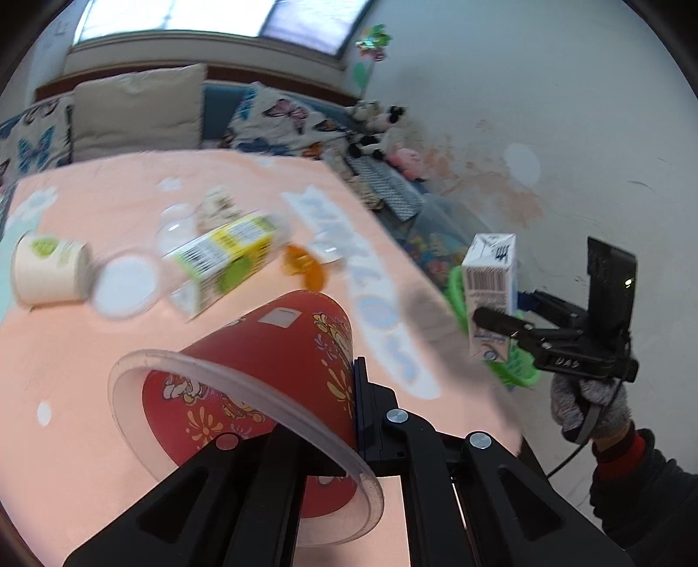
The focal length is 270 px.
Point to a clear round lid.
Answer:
(124, 285)

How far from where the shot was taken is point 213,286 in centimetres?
20.8

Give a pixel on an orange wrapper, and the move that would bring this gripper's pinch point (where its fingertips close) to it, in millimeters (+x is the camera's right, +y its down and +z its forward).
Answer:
(302,269), offset (-48, -64, 153)

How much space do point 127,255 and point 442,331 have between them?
0.40m

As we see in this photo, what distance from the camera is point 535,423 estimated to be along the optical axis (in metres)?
0.92

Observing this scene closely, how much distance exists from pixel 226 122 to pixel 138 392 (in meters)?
1.23

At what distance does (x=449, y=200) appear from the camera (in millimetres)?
1108

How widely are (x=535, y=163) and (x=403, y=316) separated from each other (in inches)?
39.94

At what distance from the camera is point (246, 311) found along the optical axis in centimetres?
24.5

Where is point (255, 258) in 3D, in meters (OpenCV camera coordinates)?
(-0.091, -0.037, 0.253)

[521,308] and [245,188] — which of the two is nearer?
[521,308]

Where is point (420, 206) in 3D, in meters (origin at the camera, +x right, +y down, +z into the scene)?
(0.304, -0.378, 1.057)

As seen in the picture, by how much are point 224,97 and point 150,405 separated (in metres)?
1.24

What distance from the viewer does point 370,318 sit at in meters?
0.31

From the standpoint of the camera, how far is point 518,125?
31.47 inches

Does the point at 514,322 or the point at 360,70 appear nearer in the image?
the point at 514,322

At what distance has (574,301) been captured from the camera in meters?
0.78

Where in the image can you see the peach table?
[87,357]

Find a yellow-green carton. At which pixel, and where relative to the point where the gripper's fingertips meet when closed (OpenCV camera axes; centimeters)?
[227, 258], offset (-10.1, -6.7, 7.8)

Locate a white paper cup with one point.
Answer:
(48, 271)

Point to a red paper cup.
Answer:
(271, 383)

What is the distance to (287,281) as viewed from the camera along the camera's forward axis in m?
0.29

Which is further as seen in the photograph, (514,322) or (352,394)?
(514,322)
